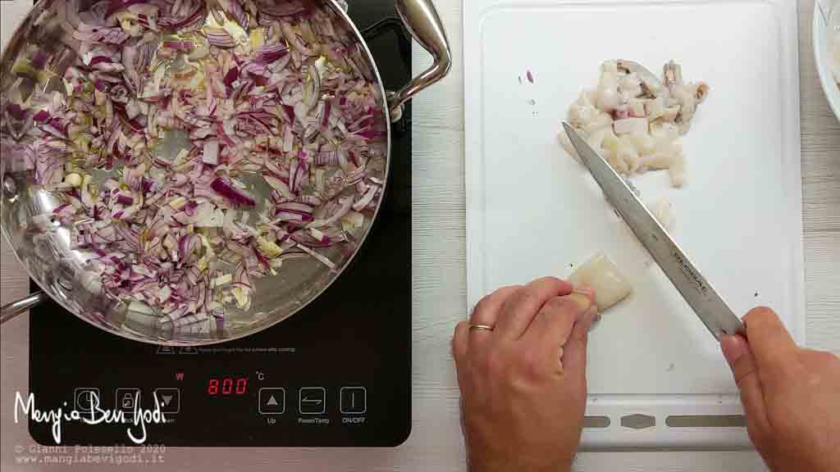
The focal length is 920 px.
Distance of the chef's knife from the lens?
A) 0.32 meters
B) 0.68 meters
B
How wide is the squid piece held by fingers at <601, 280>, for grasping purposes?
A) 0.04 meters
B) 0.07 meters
A
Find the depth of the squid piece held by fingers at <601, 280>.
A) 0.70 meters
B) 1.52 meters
A
